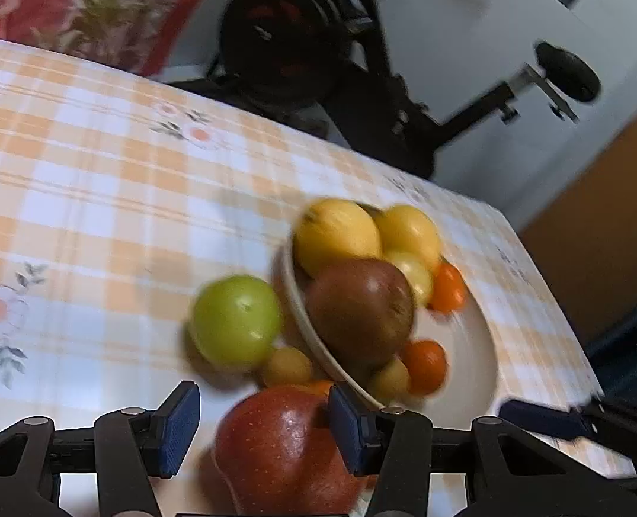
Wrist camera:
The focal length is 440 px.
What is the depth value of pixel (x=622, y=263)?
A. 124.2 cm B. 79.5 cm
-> B
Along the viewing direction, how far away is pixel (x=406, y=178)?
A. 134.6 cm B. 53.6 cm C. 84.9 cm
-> B
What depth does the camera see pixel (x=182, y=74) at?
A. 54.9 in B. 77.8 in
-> A
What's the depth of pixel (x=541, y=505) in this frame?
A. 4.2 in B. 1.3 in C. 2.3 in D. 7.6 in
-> C
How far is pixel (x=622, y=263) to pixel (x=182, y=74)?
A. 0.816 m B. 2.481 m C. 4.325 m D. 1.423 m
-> D
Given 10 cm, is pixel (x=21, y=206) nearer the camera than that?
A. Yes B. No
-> B
